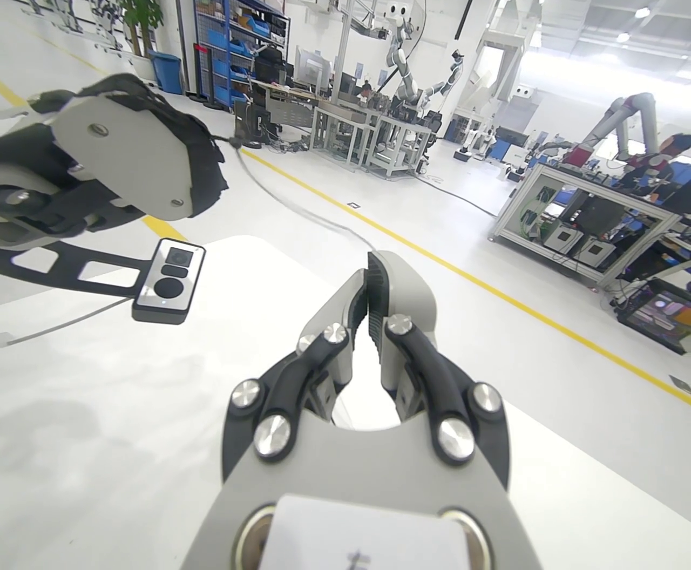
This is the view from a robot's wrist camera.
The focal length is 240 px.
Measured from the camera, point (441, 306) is 1.69 meters away.
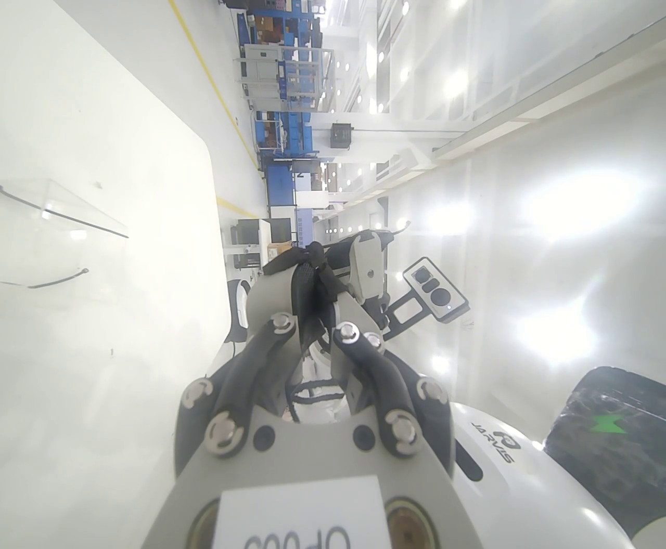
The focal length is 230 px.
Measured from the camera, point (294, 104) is 5.01 meters away.
